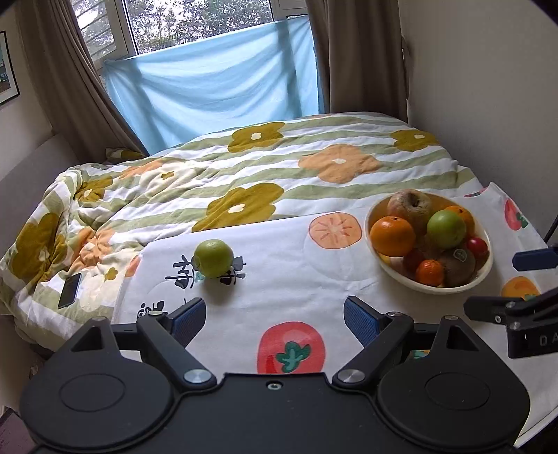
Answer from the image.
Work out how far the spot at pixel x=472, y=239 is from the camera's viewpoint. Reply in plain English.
About 28.3 cm from the camera.
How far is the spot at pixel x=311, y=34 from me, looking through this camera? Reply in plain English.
Around 110.5 cm.
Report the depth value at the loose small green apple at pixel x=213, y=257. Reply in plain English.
Estimated at 34.6 cm.
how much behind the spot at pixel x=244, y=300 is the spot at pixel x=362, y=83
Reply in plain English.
The spot at pixel x=362, y=83 sits 90.0 cm further back.
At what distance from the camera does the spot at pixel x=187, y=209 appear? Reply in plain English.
Close to 86.0 cm.
